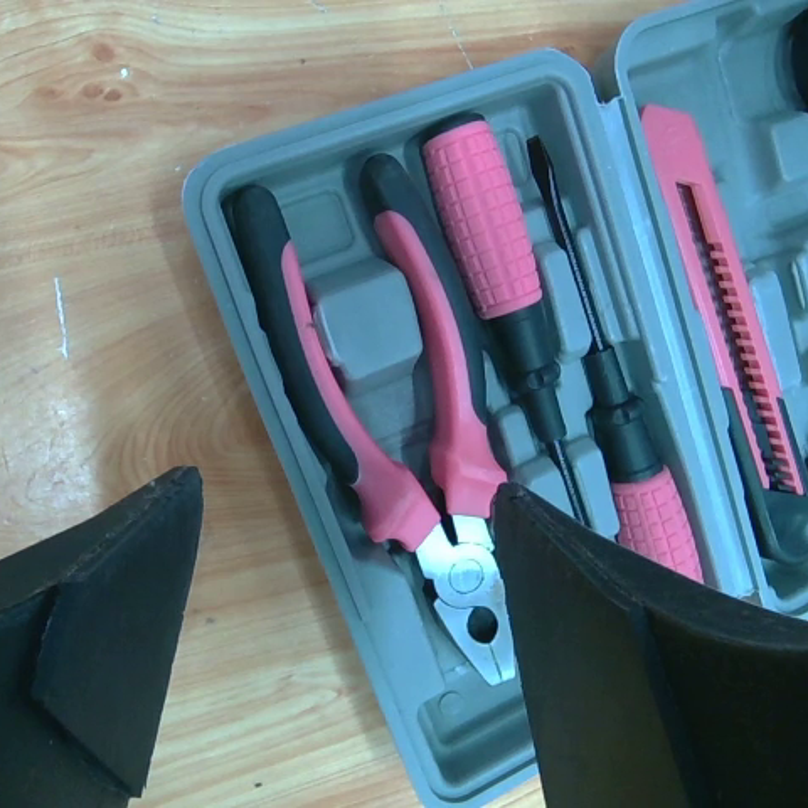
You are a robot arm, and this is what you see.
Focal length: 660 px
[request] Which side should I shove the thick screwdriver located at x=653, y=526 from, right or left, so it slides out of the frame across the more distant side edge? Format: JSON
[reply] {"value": "right"}
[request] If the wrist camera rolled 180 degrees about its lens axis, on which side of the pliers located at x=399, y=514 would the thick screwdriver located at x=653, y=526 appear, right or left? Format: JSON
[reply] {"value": "left"}
